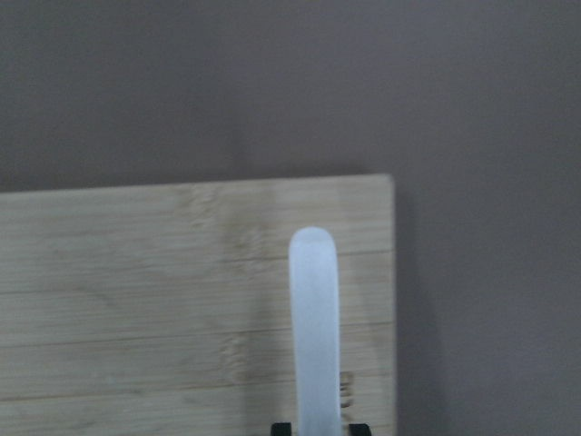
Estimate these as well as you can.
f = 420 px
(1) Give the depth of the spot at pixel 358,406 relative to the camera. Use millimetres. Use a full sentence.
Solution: The camera sees the spot at pixel 358,406 at a depth of 209 mm.
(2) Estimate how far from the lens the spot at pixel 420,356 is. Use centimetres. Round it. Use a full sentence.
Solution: In this image, the depth of the spot at pixel 420,356 is roughly 23 cm.
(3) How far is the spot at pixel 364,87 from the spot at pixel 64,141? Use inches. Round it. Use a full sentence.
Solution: The direct distance between the spot at pixel 364,87 and the spot at pixel 64,141 works out to 6 in.
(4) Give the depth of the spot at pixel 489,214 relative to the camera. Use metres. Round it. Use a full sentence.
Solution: The spot at pixel 489,214 has a depth from the camera of 0.24 m.
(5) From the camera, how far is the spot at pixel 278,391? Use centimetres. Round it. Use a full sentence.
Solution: Measured from the camera, the spot at pixel 278,391 is 21 cm away.
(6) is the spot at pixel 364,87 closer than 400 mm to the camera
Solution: Yes.
